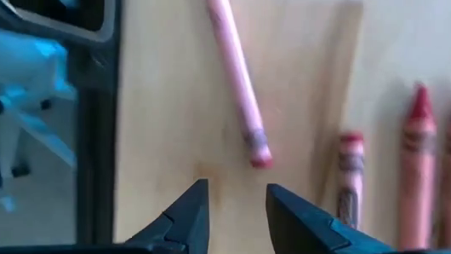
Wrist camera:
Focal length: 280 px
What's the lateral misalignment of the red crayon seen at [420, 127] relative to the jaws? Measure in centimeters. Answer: right: 6.4 centimeters
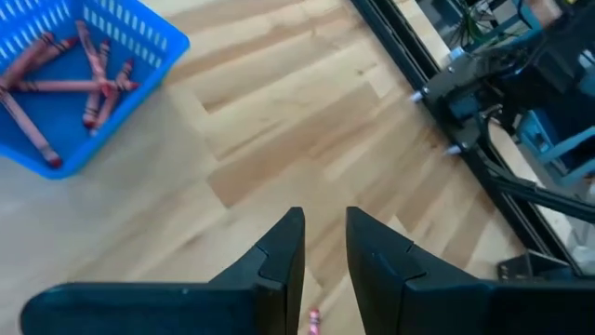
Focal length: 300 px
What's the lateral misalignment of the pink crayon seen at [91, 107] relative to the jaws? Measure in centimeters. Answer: left: 18.6 centimeters
